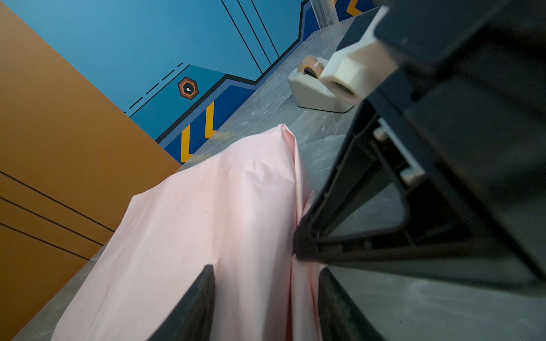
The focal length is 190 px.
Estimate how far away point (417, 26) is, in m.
0.054
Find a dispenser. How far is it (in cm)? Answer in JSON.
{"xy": [313, 88], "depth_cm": 27.4}
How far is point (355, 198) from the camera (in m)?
0.097
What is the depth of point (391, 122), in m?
0.065
